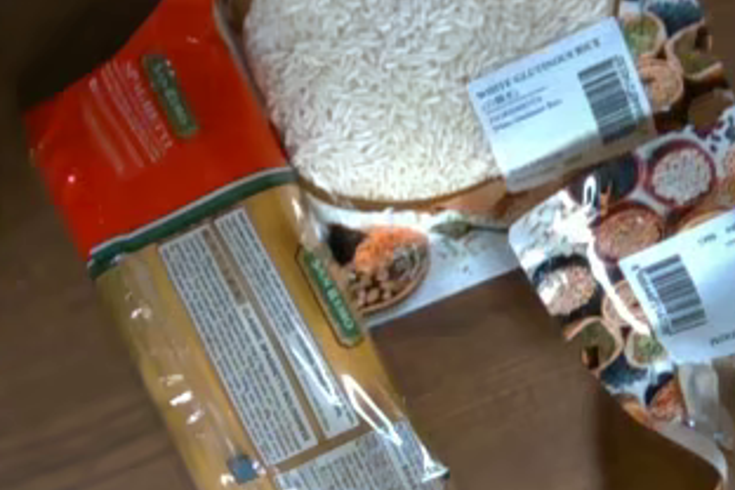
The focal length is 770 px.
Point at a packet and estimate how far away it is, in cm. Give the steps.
Position in the image: (319, 479)
Endpoints: (178, 448), (375, 358)
Size in the image = sqrt((375 - 178)**2 + (448 - 358)**2) = 217 px
Real size ~ 7.1 cm
Depth = focal length * real size / size in the image = 770 * 7.1 / 217 = 25.2 cm
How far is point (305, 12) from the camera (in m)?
0.234
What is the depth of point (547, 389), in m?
0.275
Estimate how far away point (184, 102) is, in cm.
21.2
